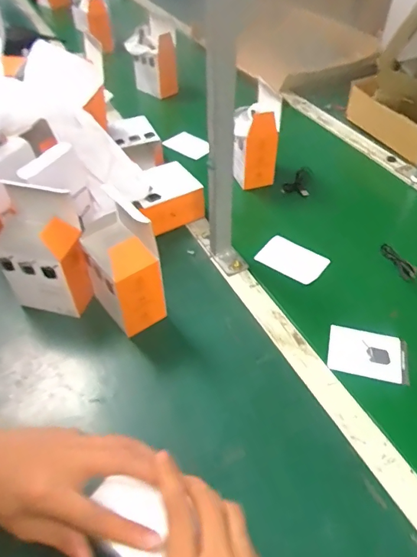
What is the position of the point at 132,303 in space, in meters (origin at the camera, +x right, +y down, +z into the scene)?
(-0.096, 0.031, 0.540)

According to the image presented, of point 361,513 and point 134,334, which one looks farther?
point 134,334

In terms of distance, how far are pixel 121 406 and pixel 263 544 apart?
0.208 meters

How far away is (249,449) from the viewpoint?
0.473 meters

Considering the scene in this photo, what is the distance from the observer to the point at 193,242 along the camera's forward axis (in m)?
0.691

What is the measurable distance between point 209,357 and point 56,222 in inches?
10.07

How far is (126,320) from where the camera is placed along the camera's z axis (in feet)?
1.815

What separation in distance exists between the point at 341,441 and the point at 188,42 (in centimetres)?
94.0

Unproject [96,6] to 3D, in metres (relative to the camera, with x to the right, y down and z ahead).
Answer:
(-0.312, -0.757, 1.201)

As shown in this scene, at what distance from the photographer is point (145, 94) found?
3.587 ft

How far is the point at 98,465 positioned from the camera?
327 mm

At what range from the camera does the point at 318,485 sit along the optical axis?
443 mm

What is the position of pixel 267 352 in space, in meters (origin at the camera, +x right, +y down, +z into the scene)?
(0.076, 0.094, 0.552)

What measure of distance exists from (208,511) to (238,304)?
1.070 feet

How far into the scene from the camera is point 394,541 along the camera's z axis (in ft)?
1.340

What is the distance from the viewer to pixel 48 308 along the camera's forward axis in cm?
59.1

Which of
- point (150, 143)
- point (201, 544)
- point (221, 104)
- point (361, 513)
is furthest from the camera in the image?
point (150, 143)

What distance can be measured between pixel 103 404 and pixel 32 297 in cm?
18.5

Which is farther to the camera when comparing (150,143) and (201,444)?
(150,143)

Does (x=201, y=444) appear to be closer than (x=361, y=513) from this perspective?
No

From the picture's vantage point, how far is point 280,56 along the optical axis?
1.021 meters

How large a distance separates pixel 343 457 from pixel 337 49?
0.969 metres

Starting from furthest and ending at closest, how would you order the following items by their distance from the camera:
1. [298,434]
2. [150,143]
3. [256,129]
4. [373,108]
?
[373,108]
[150,143]
[256,129]
[298,434]
